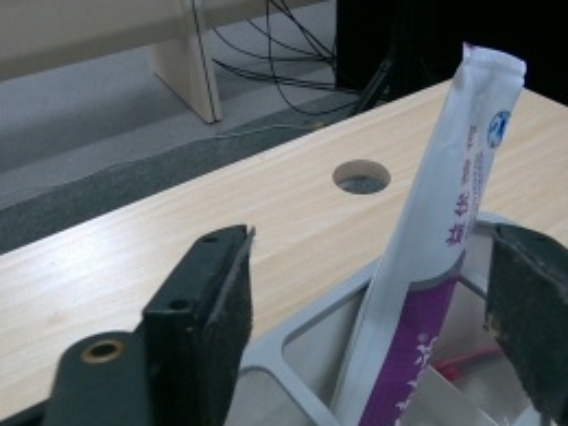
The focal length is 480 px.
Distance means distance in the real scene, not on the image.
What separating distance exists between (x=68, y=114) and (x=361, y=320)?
6.257ft

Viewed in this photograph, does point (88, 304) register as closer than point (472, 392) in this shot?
No

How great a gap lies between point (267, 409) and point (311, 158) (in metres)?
0.29

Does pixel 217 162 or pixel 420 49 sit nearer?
pixel 420 49

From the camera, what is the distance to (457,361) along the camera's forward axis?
0.700ft

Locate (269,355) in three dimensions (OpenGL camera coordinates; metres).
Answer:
(-0.004, -0.046, -0.152)

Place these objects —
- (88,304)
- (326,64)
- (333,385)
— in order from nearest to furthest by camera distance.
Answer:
(333,385) → (88,304) → (326,64)

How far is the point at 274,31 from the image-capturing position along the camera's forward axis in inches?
82.82

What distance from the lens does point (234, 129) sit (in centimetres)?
170.2

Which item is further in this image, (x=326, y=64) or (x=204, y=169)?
(x=326, y=64)

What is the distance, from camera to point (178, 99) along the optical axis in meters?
1.90

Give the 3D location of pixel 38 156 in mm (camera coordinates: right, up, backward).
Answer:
(-794, 184, -1638)

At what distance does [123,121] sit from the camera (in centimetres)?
178.3

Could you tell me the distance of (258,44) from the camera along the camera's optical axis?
2.10 meters

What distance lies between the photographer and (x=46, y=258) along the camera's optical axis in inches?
14.06

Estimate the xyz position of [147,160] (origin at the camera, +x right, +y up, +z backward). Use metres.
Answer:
(-0.435, 0.168, -1.592)

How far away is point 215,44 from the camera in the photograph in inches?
81.71

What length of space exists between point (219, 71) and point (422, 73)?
977 mm

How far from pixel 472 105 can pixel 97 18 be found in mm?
1449

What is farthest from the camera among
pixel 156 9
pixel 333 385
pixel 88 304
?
pixel 156 9

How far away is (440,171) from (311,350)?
7.9 cm

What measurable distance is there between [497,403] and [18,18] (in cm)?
143.6

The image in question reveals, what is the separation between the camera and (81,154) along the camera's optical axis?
64.61 inches
